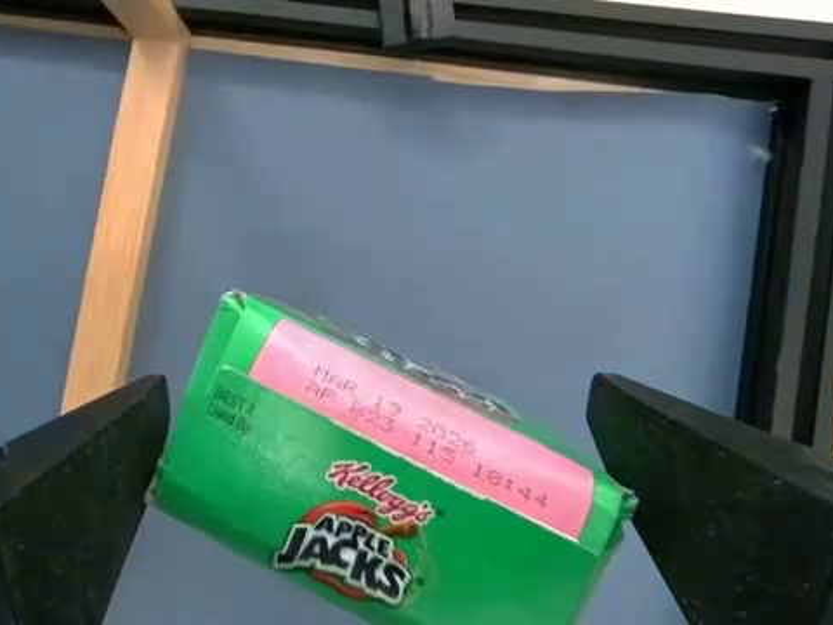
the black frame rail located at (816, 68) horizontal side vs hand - Right
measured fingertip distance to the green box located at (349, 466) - 3 centimetres
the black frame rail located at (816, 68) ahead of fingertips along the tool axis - 11 centimetres
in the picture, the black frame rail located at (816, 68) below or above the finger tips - Above
